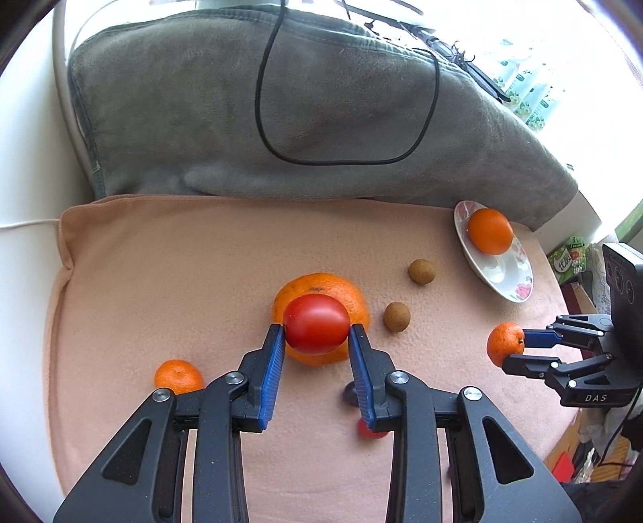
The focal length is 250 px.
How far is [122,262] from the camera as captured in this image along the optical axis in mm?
182

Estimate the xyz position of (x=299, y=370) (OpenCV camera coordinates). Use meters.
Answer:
(-0.013, 0.082, 0.183)

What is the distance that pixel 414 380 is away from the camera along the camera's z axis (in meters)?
0.07

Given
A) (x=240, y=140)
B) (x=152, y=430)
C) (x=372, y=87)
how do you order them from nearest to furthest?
(x=152, y=430), (x=372, y=87), (x=240, y=140)

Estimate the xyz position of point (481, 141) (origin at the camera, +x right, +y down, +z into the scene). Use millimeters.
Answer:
(179, -136, 199)

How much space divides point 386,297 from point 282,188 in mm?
153

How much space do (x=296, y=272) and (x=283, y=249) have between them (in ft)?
0.09

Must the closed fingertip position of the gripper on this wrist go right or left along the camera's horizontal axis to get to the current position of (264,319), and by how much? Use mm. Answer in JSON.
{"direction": "left", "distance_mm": 43}

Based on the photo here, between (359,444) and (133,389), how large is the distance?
0.18m

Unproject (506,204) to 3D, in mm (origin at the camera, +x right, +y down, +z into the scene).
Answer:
(333, -110, 330)

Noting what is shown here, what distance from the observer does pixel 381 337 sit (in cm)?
21.4

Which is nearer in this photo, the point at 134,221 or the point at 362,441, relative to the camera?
the point at 362,441

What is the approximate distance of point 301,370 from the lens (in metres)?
0.18

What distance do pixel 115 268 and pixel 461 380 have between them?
0.36 metres

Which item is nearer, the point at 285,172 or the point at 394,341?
the point at 394,341

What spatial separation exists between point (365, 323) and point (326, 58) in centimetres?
19.4

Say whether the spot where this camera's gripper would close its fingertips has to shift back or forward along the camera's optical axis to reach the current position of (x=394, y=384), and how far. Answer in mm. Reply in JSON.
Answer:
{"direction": "back", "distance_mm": 58}

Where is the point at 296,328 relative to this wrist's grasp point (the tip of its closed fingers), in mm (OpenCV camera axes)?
(-9, -7, -23)

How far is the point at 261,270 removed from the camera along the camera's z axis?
0.22m

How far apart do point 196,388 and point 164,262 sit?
0.12 m

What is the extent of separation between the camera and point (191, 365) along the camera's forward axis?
0.500ft

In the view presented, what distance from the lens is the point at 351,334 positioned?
4.26 inches

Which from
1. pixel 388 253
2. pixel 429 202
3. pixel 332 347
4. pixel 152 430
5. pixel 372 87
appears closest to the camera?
pixel 152 430

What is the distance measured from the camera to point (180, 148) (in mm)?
192

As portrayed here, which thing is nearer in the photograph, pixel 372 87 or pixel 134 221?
pixel 372 87

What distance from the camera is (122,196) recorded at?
0.594 feet

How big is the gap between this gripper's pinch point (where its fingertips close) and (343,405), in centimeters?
9.1
